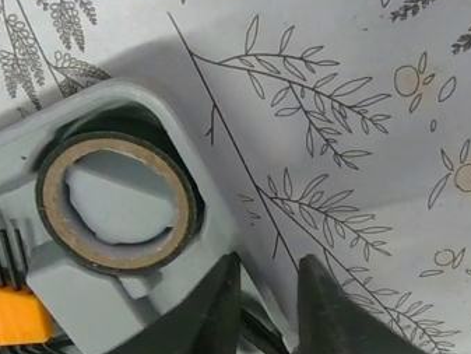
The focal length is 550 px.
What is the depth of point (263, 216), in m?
0.161
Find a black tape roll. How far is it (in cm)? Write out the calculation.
Pixel: (134, 139)
Opposite edges: (75, 126), (155, 269)
Span in pixels = √((155 - 75)² + (269 - 126)²) = 164 px
True span ≈ 4.3 cm
Distance = focal length · true span / span in pixels = 550 · 4.3 / 164 = 14.4 cm
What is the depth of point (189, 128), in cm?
15.1
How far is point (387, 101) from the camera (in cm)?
14.5
